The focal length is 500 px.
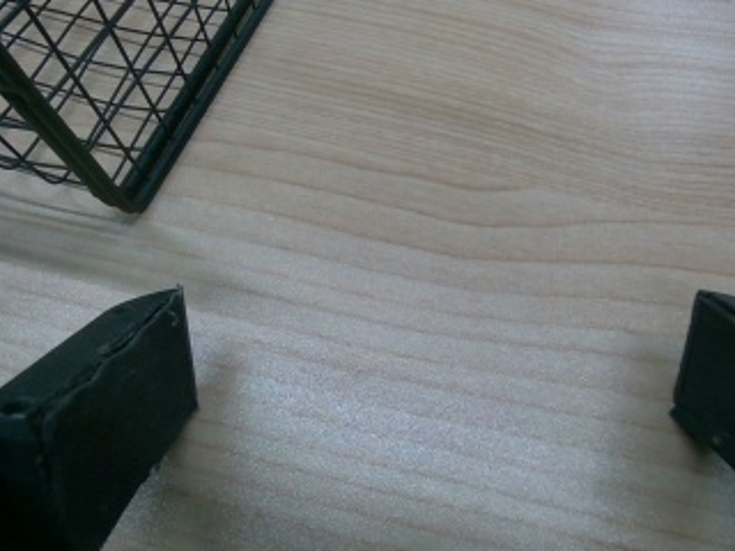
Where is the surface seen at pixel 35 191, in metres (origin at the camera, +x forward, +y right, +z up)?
(0.123, -0.080, 0.020)

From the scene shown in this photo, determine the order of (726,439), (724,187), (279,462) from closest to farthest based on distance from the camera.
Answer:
1. (726,439)
2. (279,462)
3. (724,187)

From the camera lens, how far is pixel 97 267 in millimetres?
113

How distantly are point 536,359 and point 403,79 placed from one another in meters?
0.083

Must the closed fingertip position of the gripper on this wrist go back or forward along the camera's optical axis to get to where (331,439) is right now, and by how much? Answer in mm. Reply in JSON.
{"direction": "back", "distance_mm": 18}

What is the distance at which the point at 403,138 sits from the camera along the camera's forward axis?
0.414ft

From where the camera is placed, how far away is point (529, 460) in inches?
3.56

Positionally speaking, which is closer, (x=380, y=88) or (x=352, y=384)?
(x=352, y=384)

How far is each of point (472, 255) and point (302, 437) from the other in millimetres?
52

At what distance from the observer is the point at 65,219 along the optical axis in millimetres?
119

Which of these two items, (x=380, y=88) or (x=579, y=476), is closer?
(x=579, y=476)

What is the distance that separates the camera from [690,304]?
103 mm

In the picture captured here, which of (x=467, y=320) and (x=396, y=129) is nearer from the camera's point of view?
(x=467, y=320)

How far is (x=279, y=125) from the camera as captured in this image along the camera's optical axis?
130 millimetres

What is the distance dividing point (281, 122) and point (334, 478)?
0.088 m

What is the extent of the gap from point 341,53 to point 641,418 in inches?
4.67

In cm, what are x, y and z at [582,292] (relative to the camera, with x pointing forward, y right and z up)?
(10.5, 4.6, -0.4)

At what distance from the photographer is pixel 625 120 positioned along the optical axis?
0.415 ft

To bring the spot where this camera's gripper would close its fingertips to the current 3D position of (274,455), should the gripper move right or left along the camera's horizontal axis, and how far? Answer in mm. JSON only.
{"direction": "left", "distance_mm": 31}

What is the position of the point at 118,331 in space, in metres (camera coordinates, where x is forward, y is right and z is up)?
(0.068, -0.033, -0.008)

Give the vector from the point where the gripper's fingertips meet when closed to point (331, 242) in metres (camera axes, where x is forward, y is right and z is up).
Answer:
(0.001, -0.022, 0.014)

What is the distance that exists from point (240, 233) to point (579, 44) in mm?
109

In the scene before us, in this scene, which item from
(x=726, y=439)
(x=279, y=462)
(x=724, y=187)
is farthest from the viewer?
(x=724, y=187)

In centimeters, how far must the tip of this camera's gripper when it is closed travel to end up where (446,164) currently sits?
3.6

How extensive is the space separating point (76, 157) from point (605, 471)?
0.115 metres

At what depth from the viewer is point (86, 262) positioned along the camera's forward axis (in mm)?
113

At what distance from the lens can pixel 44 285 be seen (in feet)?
0.364
